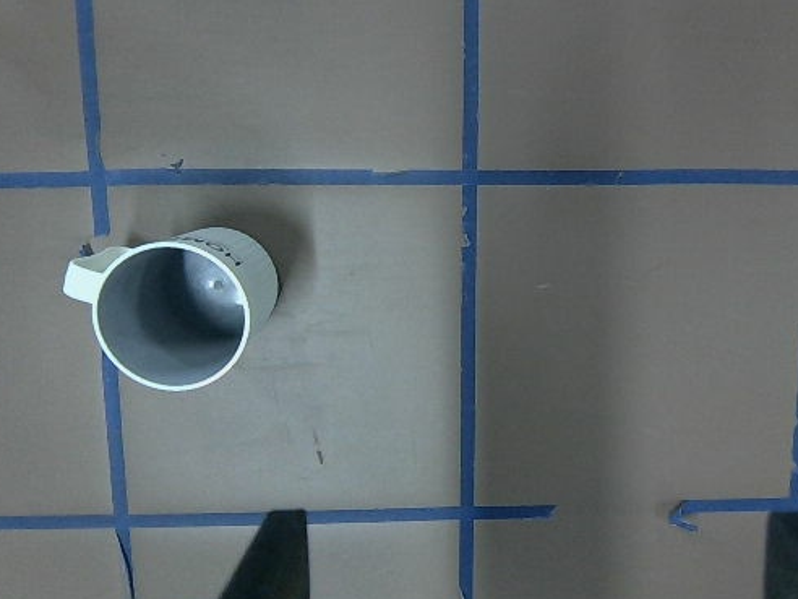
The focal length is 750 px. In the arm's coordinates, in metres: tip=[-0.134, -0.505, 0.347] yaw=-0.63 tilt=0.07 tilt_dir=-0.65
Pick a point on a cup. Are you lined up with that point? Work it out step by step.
Cup: at (179, 304)
Going straight down, the gripper lands at: (461, 285)
Gap right in the picture ≈ -0.187 m
Gap up in the picture ≈ -0.005 m
Picture right, in the arm's axes = (cos(yaw), sin(yaw)) = (cos(-0.63), sin(-0.63)) = (0.808, -0.589)
Picture up, in the arm's axes = (-sin(yaw), cos(yaw)) = (0.589, 0.808)
Move = gap right · picture right + gap up · picture up = -0.187 · (0.808, -0.589) + (-0.005) · (0.589, 0.808) = (-0.154, 0.106) m
Goal = tip + move = (-0.134, -0.505) + (-0.154, 0.106) = (-0.288, -0.399) m
Distance to move = √((-0.154)² + 0.106²) = 0.187 m
Lined up (within 0.02 m)? 0.187 ≥ 0.02, so no
